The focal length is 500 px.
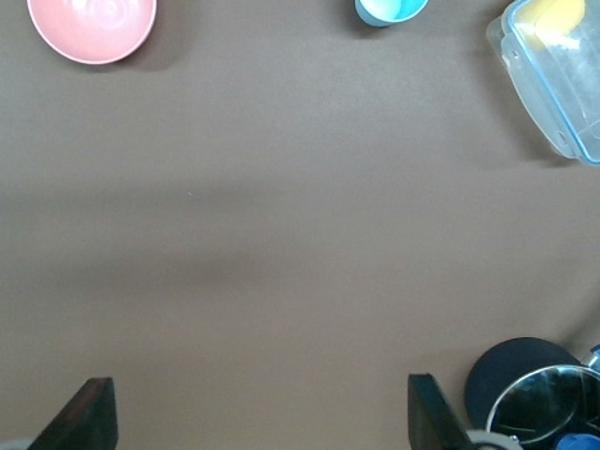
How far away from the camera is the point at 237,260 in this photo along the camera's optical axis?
62.1 centimetres

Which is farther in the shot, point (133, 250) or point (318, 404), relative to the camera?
point (318, 404)

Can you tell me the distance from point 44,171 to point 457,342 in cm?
56.0

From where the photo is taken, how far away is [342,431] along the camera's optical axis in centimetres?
67.5

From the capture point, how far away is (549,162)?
1.990 ft

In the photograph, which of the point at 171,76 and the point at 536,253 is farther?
the point at 536,253

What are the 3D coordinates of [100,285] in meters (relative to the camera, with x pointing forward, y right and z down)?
(0.623, -0.250, 0.075)

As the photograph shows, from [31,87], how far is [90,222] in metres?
0.172

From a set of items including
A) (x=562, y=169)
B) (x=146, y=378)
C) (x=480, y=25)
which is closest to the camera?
(x=480, y=25)

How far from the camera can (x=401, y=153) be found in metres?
0.599

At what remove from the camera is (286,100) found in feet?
1.910

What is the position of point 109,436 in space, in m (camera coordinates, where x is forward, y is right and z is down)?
(0.147, -0.056, 0.062)

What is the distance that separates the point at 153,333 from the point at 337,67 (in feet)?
1.324

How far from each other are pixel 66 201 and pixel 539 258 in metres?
0.594

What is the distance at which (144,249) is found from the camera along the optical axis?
0.614 metres

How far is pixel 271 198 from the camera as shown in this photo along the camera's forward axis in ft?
1.988

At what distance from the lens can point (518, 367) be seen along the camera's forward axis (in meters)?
0.595

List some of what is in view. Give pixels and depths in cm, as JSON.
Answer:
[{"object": "saucepan", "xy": [553, 404], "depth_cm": 62.6}]
